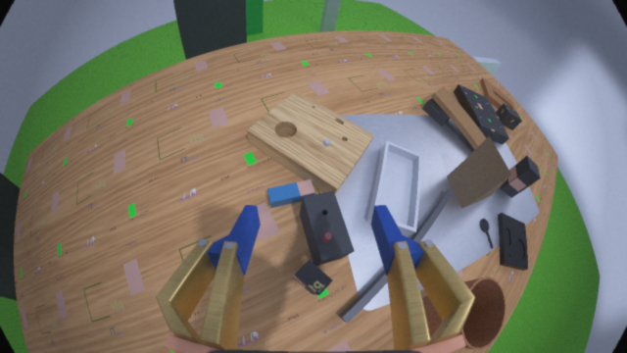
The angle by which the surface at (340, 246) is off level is 0 deg.
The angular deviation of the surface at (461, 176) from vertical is 0 deg.
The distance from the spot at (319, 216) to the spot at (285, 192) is 7 cm.
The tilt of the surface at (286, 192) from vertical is 89 deg.
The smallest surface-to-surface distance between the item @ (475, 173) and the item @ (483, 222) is 3 cm.
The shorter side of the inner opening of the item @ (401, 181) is 6 cm.
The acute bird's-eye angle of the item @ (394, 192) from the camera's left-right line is 71 deg.
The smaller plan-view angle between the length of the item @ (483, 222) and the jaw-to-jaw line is 70 deg.
